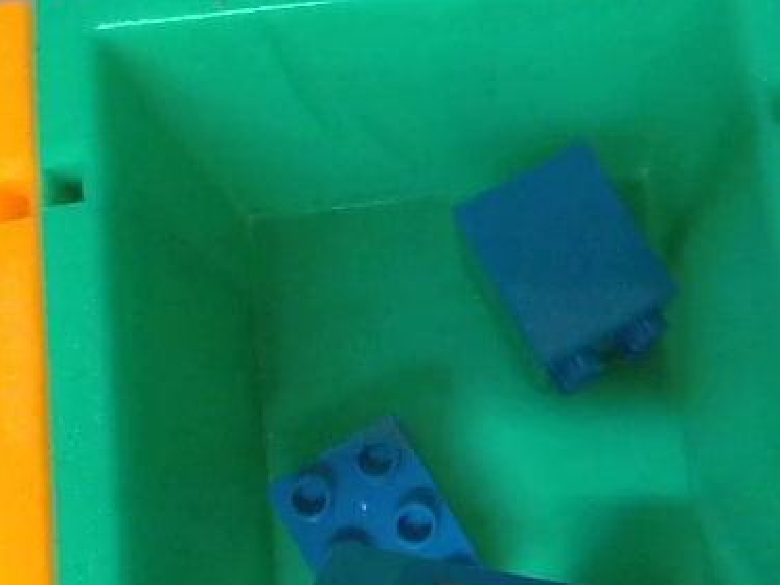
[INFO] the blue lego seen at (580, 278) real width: 3.1 centimeters
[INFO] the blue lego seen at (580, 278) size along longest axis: 4.4 centimeters
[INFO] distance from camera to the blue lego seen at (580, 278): 16.5 centimeters
